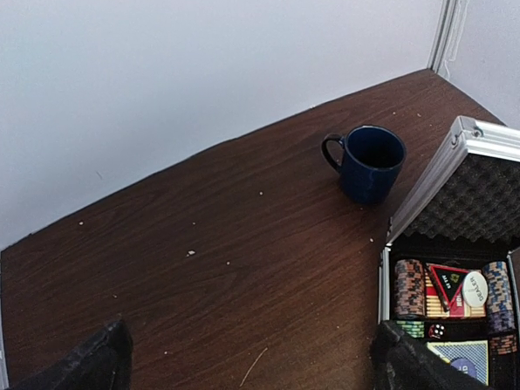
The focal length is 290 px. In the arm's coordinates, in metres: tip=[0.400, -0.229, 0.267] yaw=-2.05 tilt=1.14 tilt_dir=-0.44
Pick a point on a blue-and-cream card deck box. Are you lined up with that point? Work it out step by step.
Blue-and-cream card deck box: pixel (459, 359)
Going straight down, the gripper lands at: (270, 381)
Offset right in the image ≈ 0.219 m
Offset up in the image ≈ -0.012 m, after correcting for the viewing angle (in raw pixels, the point is above the landing spot)
Image right, in the arm's axes = (cos(yaw), sin(yaw)) = (cos(-2.05), sin(-2.05)) = (-0.461, -0.887)
Image up, in the arm's axes = (-sin(yaw), cos(yaw)) = (0.887, -0.461)
Move = offset right · image right + offset up · image up = 0.219 · (-0.461, -0.887) + (-0.012) · (0.887, -0.461) = (-0.112, -0.189) m
New position = tip + move = (0.400, -0.229) + (-0.112, -0.189) = (0.288, -0.418) m
Distance to move = √((-0.112)² + (-0.189)²) = 0.220 m
Lined up (within 0.02 m)? 0.220 ≥ 0.02, so no
